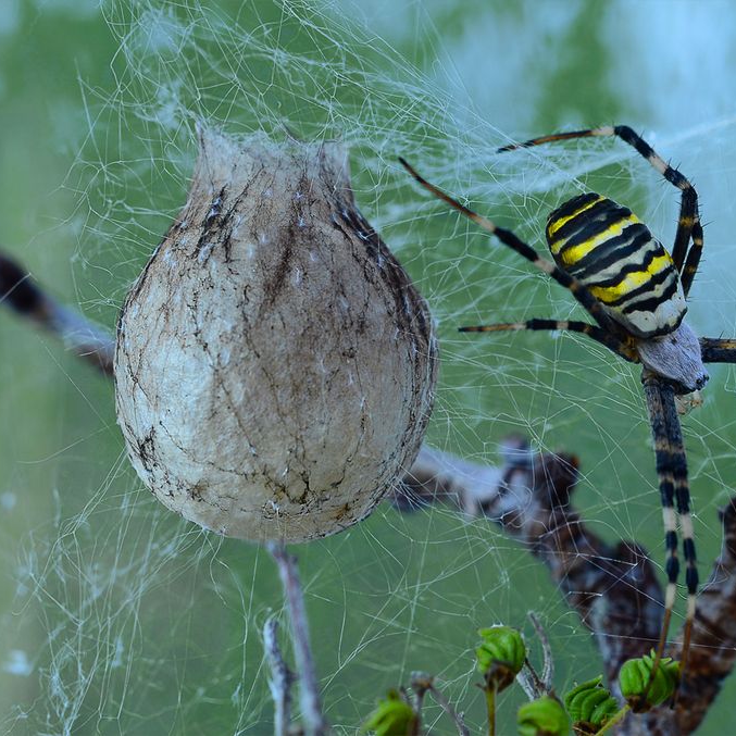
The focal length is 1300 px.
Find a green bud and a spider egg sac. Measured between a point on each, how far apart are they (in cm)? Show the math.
Green bud: at (500, 656), depth: about 7.1 cm
Spider egg sac: at (274, 349), depth: about 7.3 cm
Gap in the image plane: about 2.1 cm
Depth gap = 7.3 - 7.1 = 0.2 cm
Distance = sqrt(gap in the image plane^2 + depth gap^2) = sqrt(2.1^2 + 0.2^2) = 2.1 cm
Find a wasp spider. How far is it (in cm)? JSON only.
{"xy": [652, 325], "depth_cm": 9.3}
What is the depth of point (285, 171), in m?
0.08
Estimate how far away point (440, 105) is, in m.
0.09
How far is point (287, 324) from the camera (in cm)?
7.4
